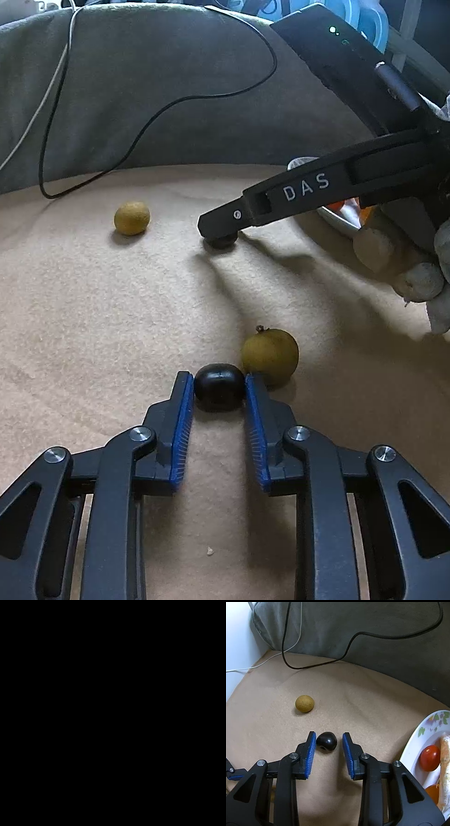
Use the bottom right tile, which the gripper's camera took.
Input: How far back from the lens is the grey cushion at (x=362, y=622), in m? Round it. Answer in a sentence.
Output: The grey cushion at (x=362, y=622) has a depth from the camera of 0.11 meters.
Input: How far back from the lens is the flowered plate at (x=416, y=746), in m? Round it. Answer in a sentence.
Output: The flowered plate at (x=416, y=746) has a depth from the camera of 0.08 meters.
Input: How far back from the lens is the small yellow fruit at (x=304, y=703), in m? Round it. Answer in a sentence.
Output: The small yellow fruit at (x=304, y=703) has a depth from the camera of 0.15 meters.
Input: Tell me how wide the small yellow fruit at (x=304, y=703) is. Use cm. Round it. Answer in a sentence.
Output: The physical width of the small yellow fruit at (x=304, y=703) comes out to 3 centimeters.
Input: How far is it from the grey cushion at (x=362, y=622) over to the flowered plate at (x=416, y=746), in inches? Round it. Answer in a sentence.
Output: From the grey cushion at (x=362, y=622) to the flowered plate at (x=416, y=746) it is 7 inches.
